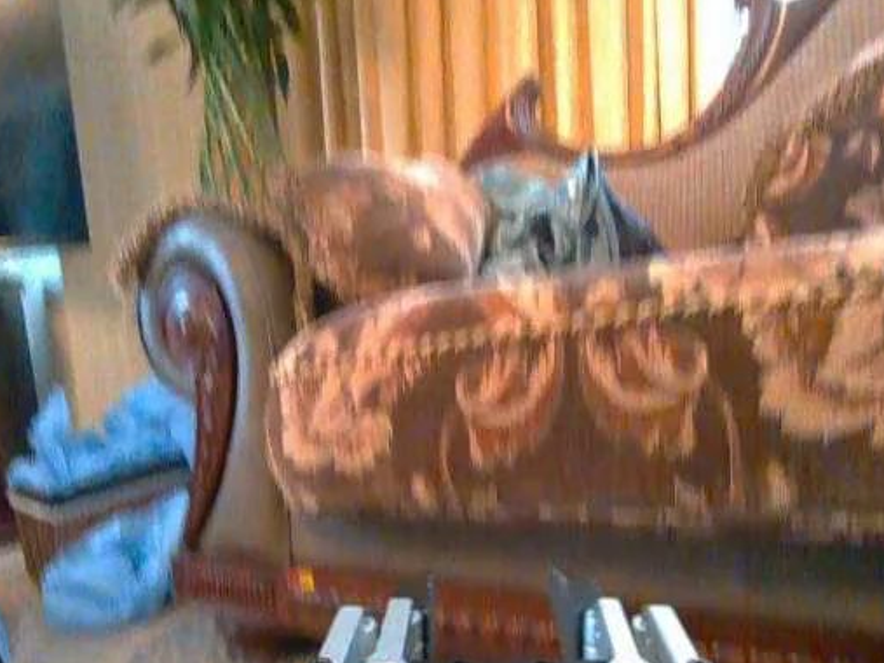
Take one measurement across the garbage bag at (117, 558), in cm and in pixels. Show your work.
True size ≈ 22.2 cm
Edges: (104, 523), (139, 617)
Size in the image = √((139 − 104)² + (617 − 523)²) = 100 px
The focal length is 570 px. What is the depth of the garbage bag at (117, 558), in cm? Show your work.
Depth = focal length × true size / size in the image = 570 × 22.2 / 100 = 126.5 cm
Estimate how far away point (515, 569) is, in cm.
76.9
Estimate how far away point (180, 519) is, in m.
1.31
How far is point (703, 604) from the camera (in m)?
0.68
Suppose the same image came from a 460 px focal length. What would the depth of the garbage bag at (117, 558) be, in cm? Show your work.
Depth = focal length × true size / size in the image = 460 × 22.2 / 100 = 102.1 cm
